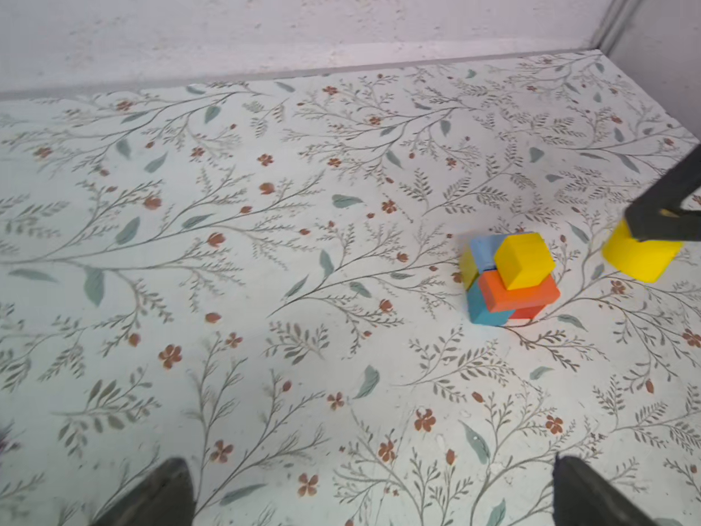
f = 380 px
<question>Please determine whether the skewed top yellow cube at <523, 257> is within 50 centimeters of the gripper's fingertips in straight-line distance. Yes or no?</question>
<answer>Yes.</answer>
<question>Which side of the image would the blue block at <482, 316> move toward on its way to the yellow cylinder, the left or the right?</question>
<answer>Right.</answer>
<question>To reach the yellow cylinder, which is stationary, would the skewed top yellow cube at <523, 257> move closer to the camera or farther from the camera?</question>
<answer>Closer.</answer>
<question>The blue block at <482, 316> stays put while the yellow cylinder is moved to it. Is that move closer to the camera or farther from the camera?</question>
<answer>Farther.</answer>
